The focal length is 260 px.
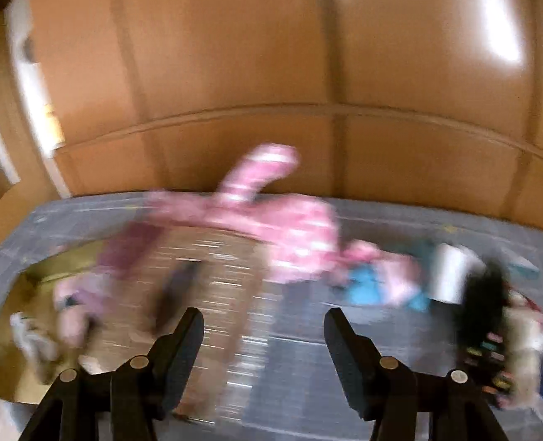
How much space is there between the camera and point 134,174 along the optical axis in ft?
1.840

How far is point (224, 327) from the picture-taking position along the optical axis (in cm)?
15.9

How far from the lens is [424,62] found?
278 mm

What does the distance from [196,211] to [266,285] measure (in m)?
0.136

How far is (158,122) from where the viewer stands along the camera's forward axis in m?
0.458

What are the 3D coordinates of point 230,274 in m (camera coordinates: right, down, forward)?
(-0.032, 0.042, 0.193)

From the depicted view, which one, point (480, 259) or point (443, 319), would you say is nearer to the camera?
point (443, 319)

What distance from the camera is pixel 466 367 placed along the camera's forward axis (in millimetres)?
180

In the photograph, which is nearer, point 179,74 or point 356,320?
point 356,320

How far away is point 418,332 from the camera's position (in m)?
0.233

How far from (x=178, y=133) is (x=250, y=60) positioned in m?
0.205

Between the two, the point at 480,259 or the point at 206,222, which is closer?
the point at 206,222

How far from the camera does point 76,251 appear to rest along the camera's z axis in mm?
341

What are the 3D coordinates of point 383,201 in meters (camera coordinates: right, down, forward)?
(0.210, -0.039, 0.448)

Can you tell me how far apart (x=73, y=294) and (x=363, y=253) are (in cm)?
39.1

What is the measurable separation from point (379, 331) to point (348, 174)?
28.1cm

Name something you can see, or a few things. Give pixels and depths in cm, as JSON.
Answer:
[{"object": "pink spotted plush", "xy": [269, 223], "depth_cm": 24.0}]

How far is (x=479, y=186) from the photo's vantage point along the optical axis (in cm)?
36.1
